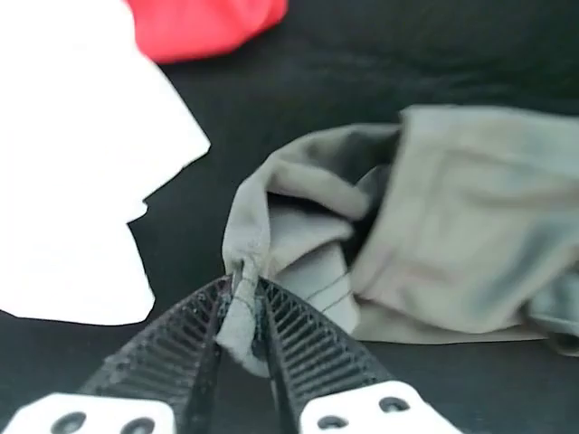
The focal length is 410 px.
Query: Which of the point at (54, 416) or the point at (473, 375) is the shorter distance from the camera? Reply in plain English.
Result: The point at (54, 416) is nearer.
Query: Let me know the depth of the point at (247, 96). A rough figure will do. Reply in plain English.
Result: It's 21cm away.
Query: Tell me how far into the scene the point at (128, 42) sits, measured from the camera. A rough figure will do. Reply in plain English.
Result: That's 21cm.
